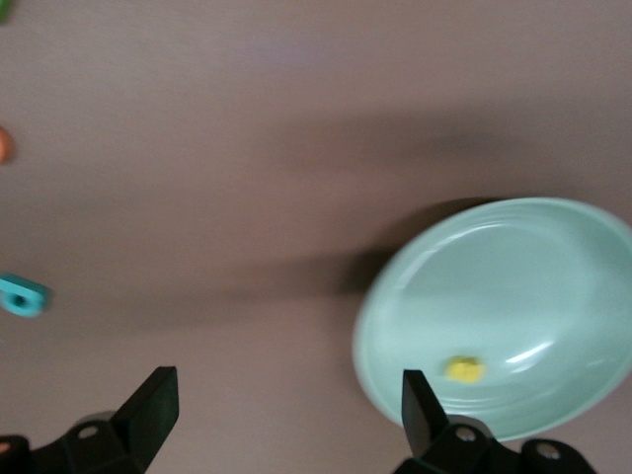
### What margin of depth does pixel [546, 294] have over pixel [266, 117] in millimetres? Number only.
46

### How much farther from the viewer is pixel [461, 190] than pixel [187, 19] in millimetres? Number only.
40

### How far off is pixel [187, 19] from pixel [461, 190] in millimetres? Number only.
190

